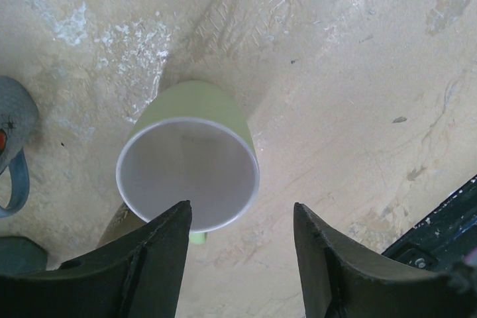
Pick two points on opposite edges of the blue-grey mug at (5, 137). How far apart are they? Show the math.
Real size ~ 10.1 cm
Edge pixels: (5, 77), (5, 216)
Apparent size = 216 - 77 = 139 px
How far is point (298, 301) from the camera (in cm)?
42.6
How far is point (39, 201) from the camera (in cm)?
27.6
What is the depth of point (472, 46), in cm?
24.7
